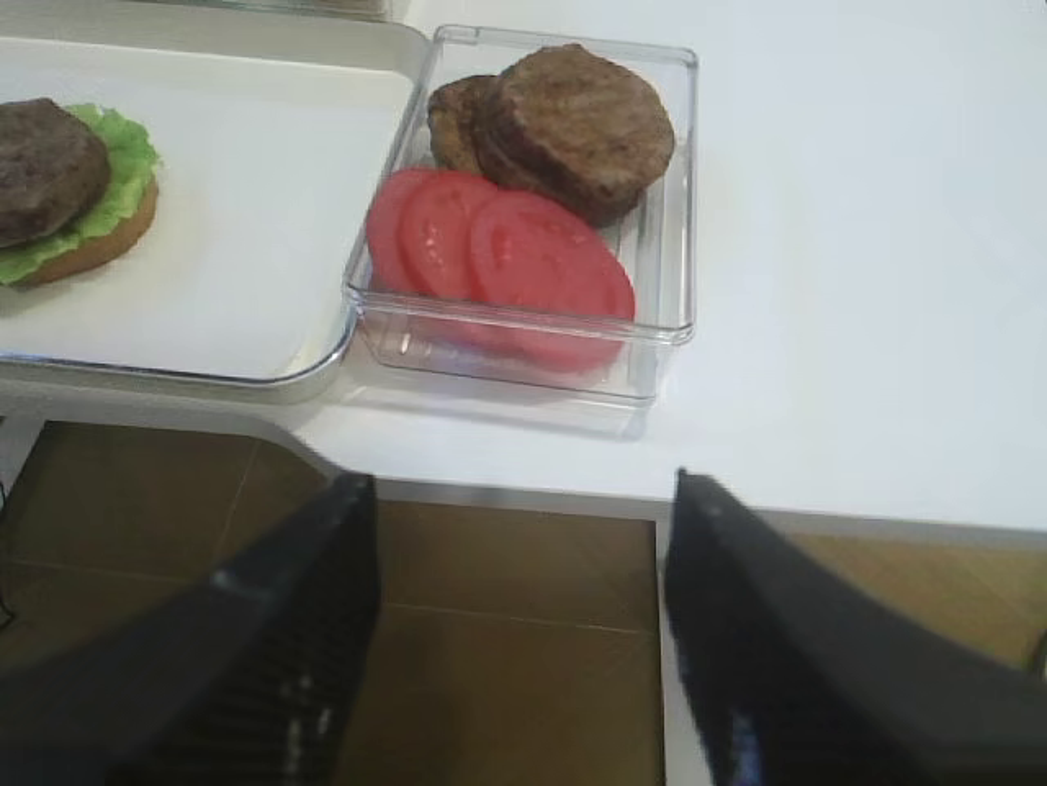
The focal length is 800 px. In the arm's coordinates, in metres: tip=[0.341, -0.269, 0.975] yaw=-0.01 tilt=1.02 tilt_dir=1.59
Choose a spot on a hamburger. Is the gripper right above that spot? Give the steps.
Hamburger: at (77, 180)
Spot straight below the gripper: (543, 756)
Gap right in the picture ≈ -0.196 m
Gap up in the picture ≈ 0.217 m
Picture right, in the arm's axes = (cos(yaw), sin(yaw)) = (cos(-0.01), sin(-0.01)) = (1.000, -0.010)
Picture up, in the arm's axes = (-sin(yaw), cos(yaw)) = (0.010, 1.000)
Move = gap right · picture right + gap up · picture up = -0.196 · (1.000, -0.010) + 0.217 · (0.010, 1.000) = (-0.194, 0.219) m
Target = tip + move = (0.341, -0.269) + (-0.194, 0.219) = (0.147, -0.050) m
Distance to move = √((-0.194)² + 0.219²) = 0.293 m
Lined up (within 0.02 m)? 0.293 ≥ 0.02, so no
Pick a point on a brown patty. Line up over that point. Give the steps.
Brown patty: at (53, 156)
Spot straight below the gripper: (543, 756)
Gap right in the picture ≈ -0.207 m
Gap up in the picture ≈ 0.226 m
Picture right, in the arm's axes = (cos(yaw), sin(yaw)) = (cos(-0.01), sin(-0.01)) = (1.000, -0.010)
Picture up, in the arm's axes = (-sin(yaw), cos(yaw)) = (0.010, 1.000)
Move = gap right · picture right + gap up · picture up = -0.207 · (1.000, -0.010) + 0.226 · (0.010, 1.000) = (-0.205, 0.228) m
Target = tip + move = (0.341, -0.269) + (-0.205, 0.228) = (0.136, -0.041) m
Distance to move = √((-0.205)² + 0.228²) = 0.307 m
Lined up to begin with (within 0.02 m)? 0.307 ≥ 0.02, so no
